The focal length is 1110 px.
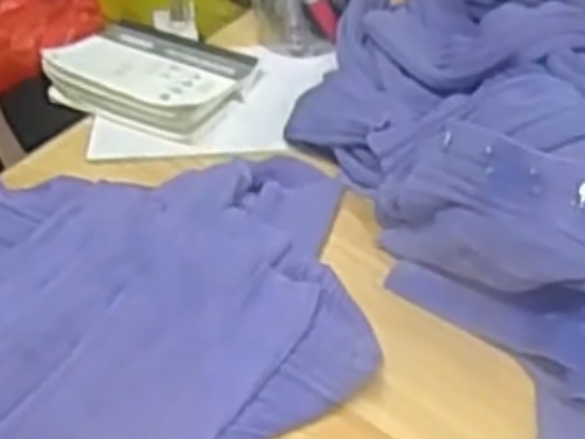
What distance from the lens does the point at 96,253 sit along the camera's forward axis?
0.746 meters

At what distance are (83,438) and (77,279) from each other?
112 mm

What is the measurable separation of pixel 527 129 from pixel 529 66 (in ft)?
0.244

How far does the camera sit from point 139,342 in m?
0.700

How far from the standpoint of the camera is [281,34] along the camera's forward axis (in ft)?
3.021

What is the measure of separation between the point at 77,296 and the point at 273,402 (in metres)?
0.143

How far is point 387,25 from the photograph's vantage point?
0.843 m

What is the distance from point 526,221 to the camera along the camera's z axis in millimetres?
655

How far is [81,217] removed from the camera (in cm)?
77.0

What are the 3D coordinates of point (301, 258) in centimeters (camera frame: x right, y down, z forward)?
(0.7, 2.6, 74.6)

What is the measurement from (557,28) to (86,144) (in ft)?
1.184

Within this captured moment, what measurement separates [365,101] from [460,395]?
230 millimetres

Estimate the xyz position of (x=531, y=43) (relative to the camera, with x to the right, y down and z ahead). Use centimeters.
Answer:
(16.1, -11.9, 73.0)

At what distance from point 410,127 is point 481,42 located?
78 millimetres

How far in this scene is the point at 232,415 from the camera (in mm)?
672

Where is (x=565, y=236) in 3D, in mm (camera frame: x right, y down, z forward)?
(158, 10, 628)

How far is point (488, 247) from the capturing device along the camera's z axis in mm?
681

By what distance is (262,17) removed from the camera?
932 mm
